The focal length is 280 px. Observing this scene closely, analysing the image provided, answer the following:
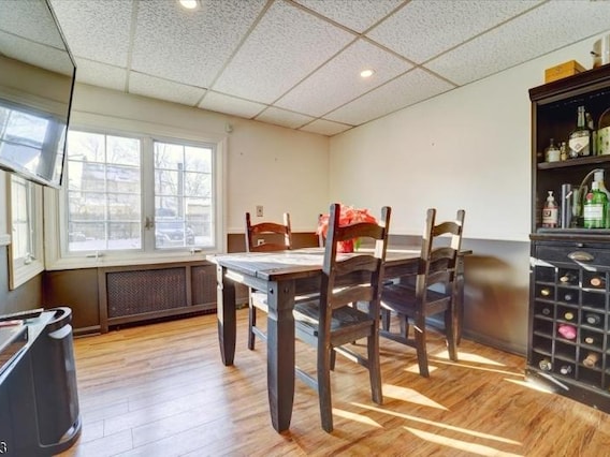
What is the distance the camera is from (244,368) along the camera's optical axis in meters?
2.05

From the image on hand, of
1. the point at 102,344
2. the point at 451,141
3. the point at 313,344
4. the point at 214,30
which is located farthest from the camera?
the point at 451,141

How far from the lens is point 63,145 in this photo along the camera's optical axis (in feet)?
5.48

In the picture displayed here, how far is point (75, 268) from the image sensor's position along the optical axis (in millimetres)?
2537

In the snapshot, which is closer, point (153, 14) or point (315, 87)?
point (153, 14)

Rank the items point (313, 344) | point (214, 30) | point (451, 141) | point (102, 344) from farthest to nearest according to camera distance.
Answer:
1. point (451, 141)
2. point (102, 344)
3. point (214, 30)
4. point (313, 344)

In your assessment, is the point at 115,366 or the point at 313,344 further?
the point at 115,366

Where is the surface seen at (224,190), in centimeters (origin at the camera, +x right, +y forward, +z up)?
(-97, 335, 46)

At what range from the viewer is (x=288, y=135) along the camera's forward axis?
3871 millimetres

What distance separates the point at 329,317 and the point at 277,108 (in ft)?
8.34

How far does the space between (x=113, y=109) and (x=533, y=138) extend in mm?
3508

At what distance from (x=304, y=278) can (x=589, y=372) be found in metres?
1.79

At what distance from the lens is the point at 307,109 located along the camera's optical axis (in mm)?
3233

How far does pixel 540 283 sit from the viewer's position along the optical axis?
1.91 meters

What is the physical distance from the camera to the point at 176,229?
3.14 meters

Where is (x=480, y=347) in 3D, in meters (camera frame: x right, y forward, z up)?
(1.49, 2.50, -1.01)

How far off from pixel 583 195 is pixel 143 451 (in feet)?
9.52

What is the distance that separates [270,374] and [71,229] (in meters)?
2.46

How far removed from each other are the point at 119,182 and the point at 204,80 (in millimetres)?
1340

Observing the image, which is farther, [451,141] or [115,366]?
[451,141]

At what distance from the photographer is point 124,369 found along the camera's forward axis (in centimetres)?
199

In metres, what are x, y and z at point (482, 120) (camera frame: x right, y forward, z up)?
(1.55, 2.58, 0.95)

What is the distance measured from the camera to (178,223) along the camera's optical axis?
3.15m
